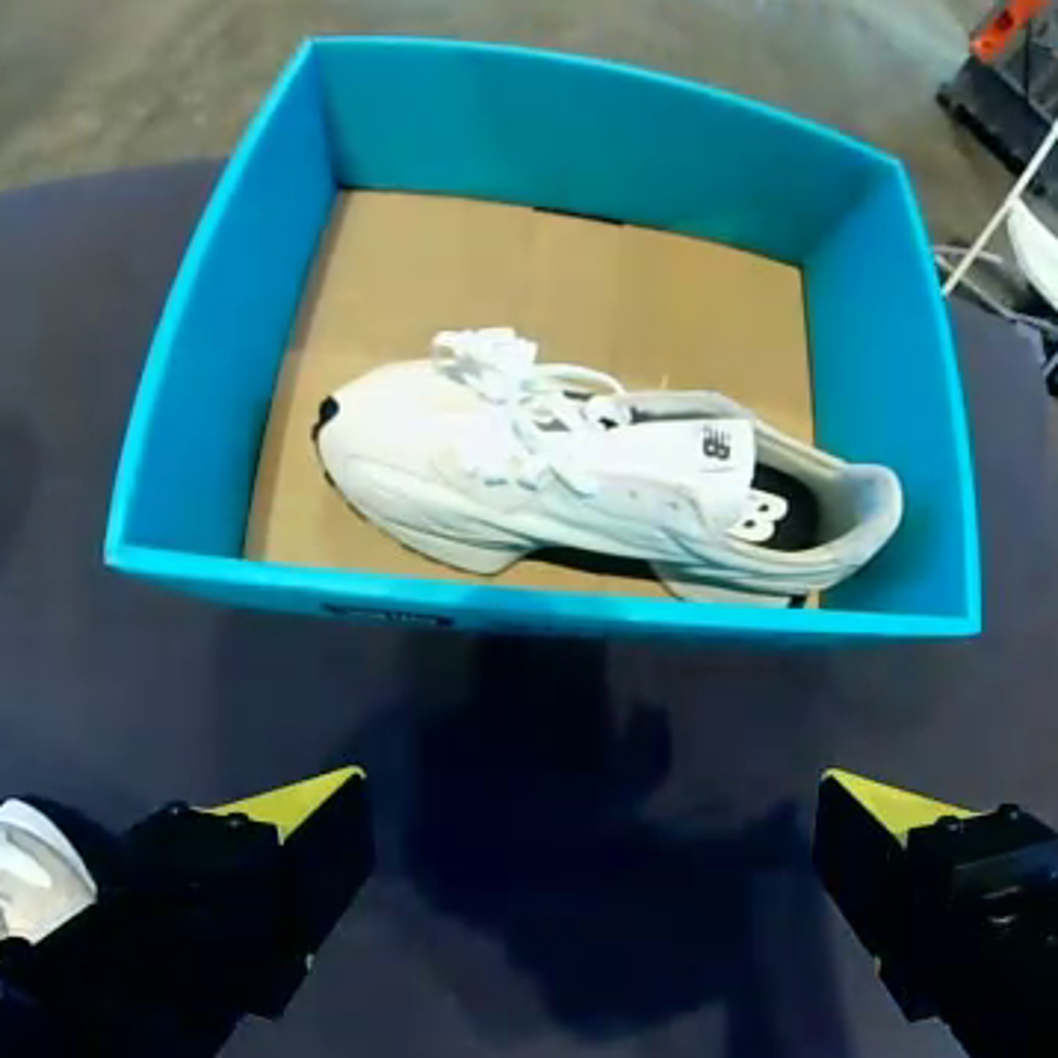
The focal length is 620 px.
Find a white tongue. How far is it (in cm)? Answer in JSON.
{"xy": [704, 456], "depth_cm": 25.8}
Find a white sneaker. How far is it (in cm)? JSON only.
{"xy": [486, 456], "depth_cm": 27.1}
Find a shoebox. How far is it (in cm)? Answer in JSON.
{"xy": [678, 234], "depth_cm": 41.2}
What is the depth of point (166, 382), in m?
0.196
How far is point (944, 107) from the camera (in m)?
1.902
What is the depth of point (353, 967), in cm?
28.5
